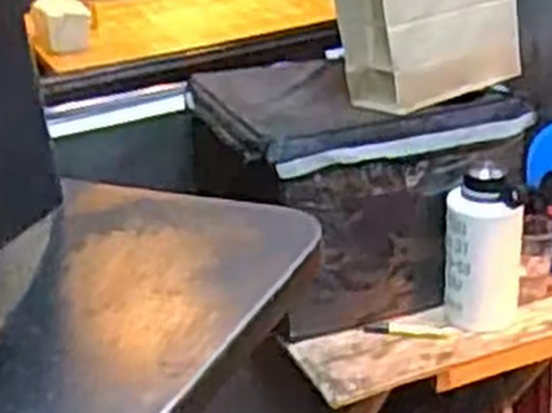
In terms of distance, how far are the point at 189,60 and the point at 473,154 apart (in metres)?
0.587

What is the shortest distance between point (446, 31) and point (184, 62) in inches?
19.39

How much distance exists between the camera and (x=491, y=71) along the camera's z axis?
1.768 meters

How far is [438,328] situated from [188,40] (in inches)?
45.50

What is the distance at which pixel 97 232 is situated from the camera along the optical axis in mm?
1063

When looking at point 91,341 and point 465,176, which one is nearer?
point 91,341

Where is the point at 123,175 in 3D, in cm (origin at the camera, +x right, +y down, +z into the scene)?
(-27.8, -5.6, 189.6)

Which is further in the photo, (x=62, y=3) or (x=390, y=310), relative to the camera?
(x=62, y=3)

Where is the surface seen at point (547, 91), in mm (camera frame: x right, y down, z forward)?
(613, -261, 2258)

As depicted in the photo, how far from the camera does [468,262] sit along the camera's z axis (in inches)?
63.82

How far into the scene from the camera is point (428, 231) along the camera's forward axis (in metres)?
1.694

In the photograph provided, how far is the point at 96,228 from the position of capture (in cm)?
107.0

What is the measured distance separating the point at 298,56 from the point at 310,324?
57.6cm

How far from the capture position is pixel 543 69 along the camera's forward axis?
222.7 centimetres

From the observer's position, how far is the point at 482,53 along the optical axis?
1.751m

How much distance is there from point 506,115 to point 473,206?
0.518ft

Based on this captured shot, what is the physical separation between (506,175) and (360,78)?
0.298 m

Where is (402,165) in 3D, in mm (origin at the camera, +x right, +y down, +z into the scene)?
(204, -67, 1625)

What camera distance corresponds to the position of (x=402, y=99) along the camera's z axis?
5.476 ft

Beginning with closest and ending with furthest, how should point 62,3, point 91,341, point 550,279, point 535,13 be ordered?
1. point 91,341
2. point 550,279
3. point 535,13
4. point 62,3

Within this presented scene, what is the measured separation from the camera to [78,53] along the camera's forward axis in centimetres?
254.4

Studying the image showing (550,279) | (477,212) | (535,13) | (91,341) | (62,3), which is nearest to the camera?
(91,341)

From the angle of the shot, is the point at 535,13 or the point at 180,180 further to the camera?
the point at 535,13
